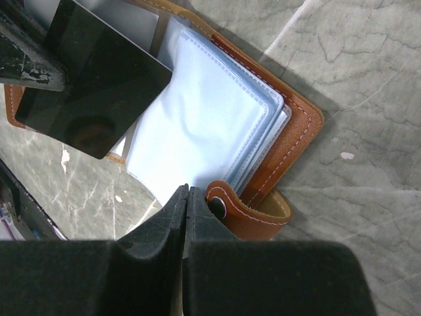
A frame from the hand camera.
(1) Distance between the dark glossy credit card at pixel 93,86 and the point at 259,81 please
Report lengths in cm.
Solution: ~8.2 cm
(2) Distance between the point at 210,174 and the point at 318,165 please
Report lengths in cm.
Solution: ~4.9 cm
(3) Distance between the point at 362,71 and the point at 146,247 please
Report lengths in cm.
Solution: ~8.6 cm
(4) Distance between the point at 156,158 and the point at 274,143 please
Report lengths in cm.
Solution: ~7.1 cm
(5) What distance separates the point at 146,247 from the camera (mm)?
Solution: Around 70 mm.
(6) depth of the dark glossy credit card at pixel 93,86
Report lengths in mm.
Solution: It's about 138 mm away.
